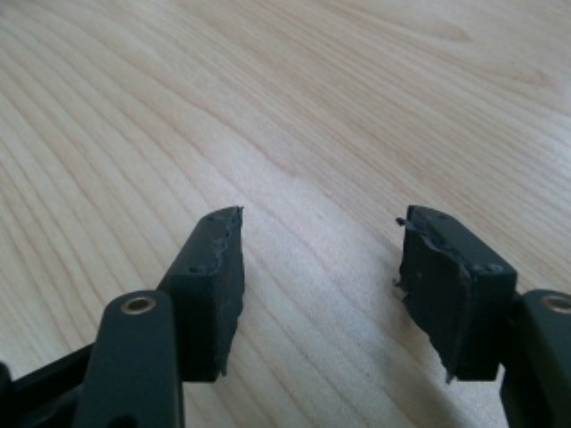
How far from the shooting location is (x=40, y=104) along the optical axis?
0.149 meters

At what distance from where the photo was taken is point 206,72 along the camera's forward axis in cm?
15.3

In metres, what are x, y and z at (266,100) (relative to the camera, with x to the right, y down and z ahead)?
(-0.007, -0.042, 0.144)

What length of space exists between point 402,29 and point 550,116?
0.067m

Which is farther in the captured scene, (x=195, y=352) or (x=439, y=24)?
(x=439, y=24)

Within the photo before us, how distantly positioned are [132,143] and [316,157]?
0.214 ft

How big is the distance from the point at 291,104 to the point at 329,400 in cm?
9.9

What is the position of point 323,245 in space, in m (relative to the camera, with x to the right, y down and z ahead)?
(0.011, 0.009, 0.116)

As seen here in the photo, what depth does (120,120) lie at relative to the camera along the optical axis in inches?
5.63

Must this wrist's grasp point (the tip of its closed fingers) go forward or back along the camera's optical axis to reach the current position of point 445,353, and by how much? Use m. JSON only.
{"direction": "back", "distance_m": 0.033}

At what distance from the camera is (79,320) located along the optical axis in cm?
10.8

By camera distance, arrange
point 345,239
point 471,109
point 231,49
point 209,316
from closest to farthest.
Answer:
point 209,316, point 345,239, point 471,109, point 231,49

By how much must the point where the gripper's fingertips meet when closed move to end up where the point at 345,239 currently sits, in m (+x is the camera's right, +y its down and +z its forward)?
(0.007, -0.001, 0.004)

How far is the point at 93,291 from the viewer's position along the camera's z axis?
0.369ft

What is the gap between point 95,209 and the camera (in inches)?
4.95

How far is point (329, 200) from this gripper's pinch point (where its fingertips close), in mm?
17

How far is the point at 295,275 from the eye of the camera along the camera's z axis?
4.39 inches

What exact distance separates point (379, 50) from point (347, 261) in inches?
3.59

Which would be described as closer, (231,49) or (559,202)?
(559,202)

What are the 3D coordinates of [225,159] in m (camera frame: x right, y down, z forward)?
(-0.020, -0.018, 0.132)

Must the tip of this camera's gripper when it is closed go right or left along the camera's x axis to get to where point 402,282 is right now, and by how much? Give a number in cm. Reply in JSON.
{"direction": "right", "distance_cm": 2.2}

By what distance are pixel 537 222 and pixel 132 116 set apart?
0.141 m

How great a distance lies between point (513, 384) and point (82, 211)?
0.125m

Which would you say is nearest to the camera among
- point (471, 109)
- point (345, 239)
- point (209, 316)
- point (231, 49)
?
point (209, 316)

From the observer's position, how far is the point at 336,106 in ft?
0.464

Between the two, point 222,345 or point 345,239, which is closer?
point 222,345

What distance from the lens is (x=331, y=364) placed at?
10.0 cm
